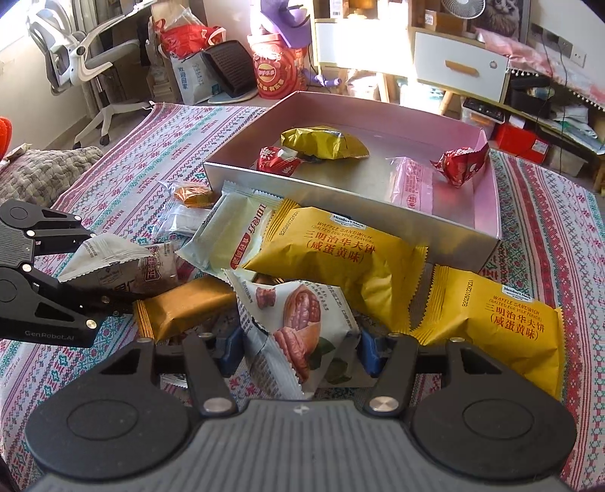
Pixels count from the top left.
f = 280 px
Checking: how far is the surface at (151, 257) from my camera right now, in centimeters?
18.4 centimeters

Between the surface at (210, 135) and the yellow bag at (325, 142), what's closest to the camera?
the yellow bag at (325, 142)

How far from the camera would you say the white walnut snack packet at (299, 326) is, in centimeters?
10.8 centimeters

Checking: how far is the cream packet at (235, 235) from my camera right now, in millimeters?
205 millimeters

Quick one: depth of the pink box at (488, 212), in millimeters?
194 millimeters

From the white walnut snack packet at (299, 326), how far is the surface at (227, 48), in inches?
61.9 inches

